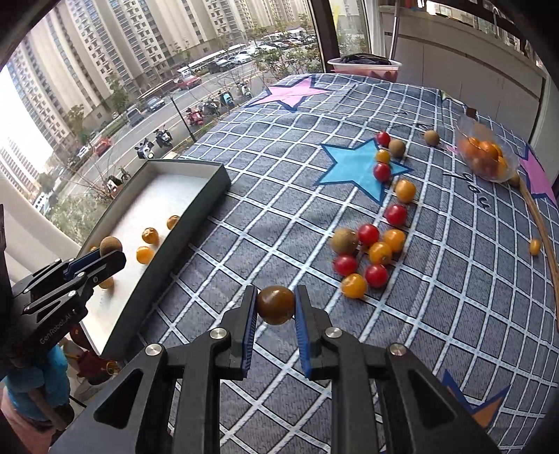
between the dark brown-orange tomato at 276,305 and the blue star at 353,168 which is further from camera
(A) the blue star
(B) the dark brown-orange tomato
(A) the blue star

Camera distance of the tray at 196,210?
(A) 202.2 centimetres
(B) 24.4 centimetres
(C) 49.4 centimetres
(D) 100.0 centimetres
(B) 24.4 centimetres

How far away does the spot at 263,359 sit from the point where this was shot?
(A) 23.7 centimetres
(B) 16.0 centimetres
(B) 16.0 centimetres

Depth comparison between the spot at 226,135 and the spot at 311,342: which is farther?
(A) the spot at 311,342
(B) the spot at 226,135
(B) the spot at 226,135

